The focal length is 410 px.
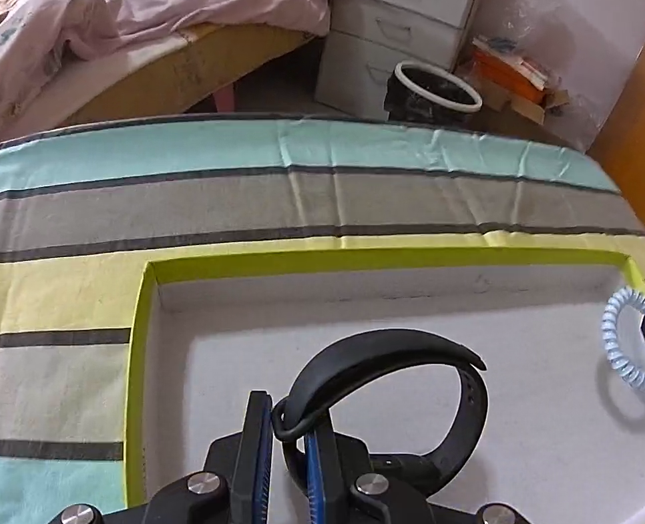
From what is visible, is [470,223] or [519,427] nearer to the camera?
[519,427]

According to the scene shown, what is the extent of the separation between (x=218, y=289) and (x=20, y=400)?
3.90 inches

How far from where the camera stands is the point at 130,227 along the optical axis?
0.645 ft

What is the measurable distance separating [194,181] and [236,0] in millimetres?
727

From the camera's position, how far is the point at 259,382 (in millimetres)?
156

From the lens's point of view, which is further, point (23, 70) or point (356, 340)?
point (23, 70)

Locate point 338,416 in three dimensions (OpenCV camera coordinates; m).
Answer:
(0.007, 0.060, 0.153)

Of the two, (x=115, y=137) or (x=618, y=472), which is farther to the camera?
(x=115, y=137)

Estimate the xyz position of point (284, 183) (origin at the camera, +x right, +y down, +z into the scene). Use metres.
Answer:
(-0.022, -0.045, 0.234)

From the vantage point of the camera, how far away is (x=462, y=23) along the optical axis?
3.062ft

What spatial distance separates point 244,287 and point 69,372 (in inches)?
3.29

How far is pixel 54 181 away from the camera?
208 millimetres

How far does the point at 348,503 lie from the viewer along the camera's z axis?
71 millimetres

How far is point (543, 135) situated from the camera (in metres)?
1.42

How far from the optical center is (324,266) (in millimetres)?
170

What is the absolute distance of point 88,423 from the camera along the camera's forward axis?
0.430ft

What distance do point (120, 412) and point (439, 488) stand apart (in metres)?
0.12

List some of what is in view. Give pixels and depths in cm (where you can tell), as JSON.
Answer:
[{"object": "coil bracelet", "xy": [633, 341]}, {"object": "tray", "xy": [429, 257], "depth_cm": 18.1}]
